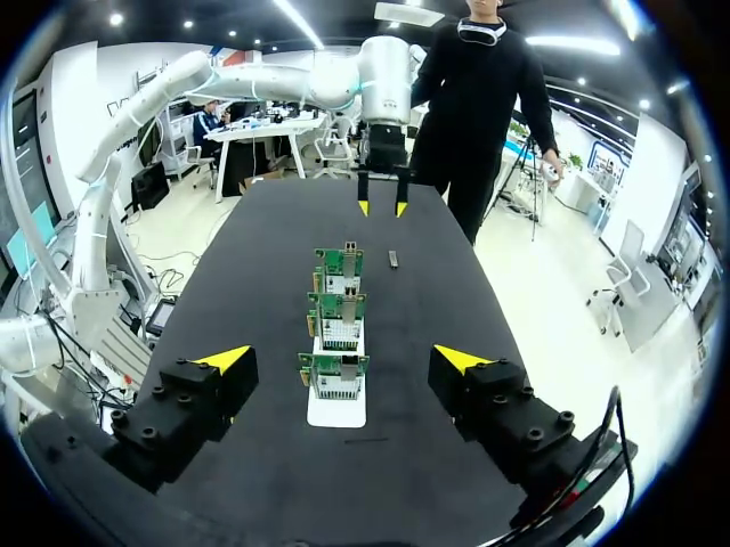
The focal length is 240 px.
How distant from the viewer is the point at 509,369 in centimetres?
7.5

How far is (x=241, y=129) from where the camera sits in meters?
1.834

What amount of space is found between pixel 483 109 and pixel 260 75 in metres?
0.808

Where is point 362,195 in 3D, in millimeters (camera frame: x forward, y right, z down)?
(482, 20, -147)

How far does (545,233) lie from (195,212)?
398.5 cm

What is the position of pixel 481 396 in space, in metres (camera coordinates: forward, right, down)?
(0.070, 0.047, 0.047)

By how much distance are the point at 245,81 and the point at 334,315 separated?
480mm

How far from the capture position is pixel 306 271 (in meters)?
0.492

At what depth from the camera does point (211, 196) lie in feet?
7.846

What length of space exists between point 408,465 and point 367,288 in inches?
12.65

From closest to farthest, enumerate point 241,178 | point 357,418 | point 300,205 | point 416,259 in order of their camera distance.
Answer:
point 357,418 → point 416,259 → point 300,205 → point 241,178

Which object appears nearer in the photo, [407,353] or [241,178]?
[407,353]

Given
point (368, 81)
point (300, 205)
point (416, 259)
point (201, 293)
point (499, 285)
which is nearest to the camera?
point (368, 81)

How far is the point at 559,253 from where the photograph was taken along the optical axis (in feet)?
6.227

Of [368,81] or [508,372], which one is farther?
[368,81]

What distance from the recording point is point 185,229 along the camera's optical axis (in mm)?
1934

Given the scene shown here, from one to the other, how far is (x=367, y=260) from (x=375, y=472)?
0.407 m

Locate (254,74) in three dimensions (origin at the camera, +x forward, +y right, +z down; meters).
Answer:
(0.341, -0.196, -0.389)

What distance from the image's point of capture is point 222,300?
42.6cm

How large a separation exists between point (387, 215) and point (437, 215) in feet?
0.503

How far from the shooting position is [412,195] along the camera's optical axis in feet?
2.476

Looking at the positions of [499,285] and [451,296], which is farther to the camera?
[499,285]

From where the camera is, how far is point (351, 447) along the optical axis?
0.252m
